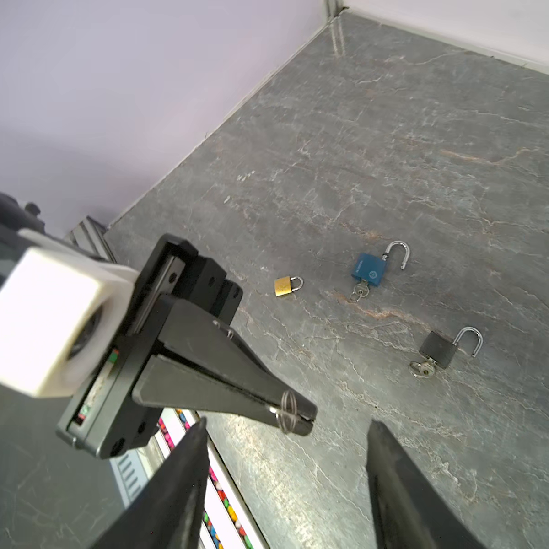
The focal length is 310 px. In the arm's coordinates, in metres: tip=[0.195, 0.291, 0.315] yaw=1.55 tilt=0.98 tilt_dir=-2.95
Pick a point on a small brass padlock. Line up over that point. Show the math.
Small brass padlock: pixel (286, 288)
Spot straight below the gripper: (361, 436)
Gap right in the image ≈ -0.087 m
Gap up in the image ≈ 0.179 m
Image right, in the arm's axes = (cos(yaw), sin(yaw)) = (cos(1.55), sin(1.55)) = (0.021, 1.000)
Image up, in the arm's axes = (-sin(yaw), cos(yaw)) = (-1.000, 0.021)
Move = gap right × image right + gap up × image up = -0.087 × (0.021, 1.000) + 0.179 × (-1.000, 0.021) = (-0.181, -0.083) m
Target = tip + move = (0.195, 0.291) + (-0.181, -0.083) = (0.014, 0.208) m
Length of the move = √((-0.181)² + (-0.083)²) = 0.199 m
Already lined up (within 0.02 m)? 0.199 ≥ 0.02, so no
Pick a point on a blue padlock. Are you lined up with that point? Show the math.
Blue padlock: pixel (368, 271)
Spot straight below the gripper: (361, 436)
Gap right in the image ≈ 0.031 m
Gap up in the image ≈ 0.186 m
Image right, in the arm's axes = (cos(yaw), sin(yaw)) = (cos(1.55), sin(1.55)) = (0.021, 1.000)
Image up, in the arm's axes = (-sin(yaw), cos(yaw)) = (-1.000, 0.021)
Move = gap right × image right + gap up × image up = 0.031 × (0.021, 1.000) + 0.186 × (-1.000, 0.021) = (-0.185, 0.035) m
Target = tip + move = (0.195, 0.291) + (-0.185, 0.035) = (0.010, 0.326) m
Length of the move = √((-0.185)² + 0.035²) = 0.188 m
Lined up (within 0.02 m)? 0.188 ≥ 0.02, so no
